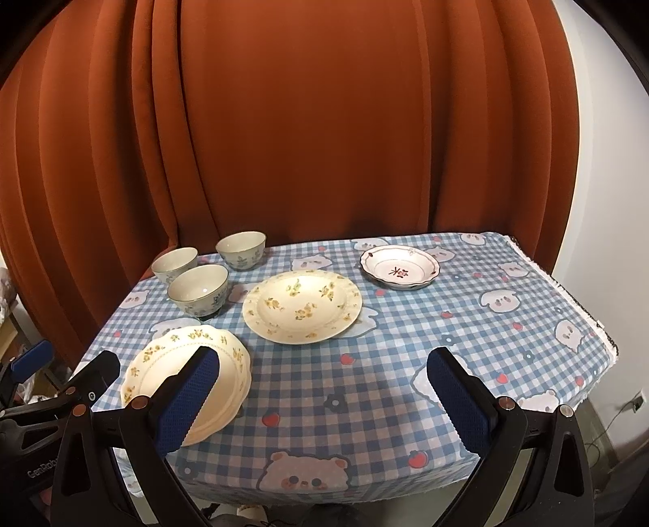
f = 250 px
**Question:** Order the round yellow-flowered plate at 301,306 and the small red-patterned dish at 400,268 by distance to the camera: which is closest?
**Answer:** The round yellow-flowered plate

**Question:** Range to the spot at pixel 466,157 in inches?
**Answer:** 22.1in

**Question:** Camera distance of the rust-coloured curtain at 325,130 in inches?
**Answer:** 20.3in

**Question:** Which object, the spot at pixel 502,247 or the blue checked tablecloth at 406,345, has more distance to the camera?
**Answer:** The spot at pixel 502,247

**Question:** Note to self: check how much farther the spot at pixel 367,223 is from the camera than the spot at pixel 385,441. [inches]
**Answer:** 17.0in

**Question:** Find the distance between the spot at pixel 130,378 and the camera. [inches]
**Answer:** 10.7in

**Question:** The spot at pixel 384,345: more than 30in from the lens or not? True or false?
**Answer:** False

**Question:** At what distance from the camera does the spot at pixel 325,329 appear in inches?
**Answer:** 14.1in

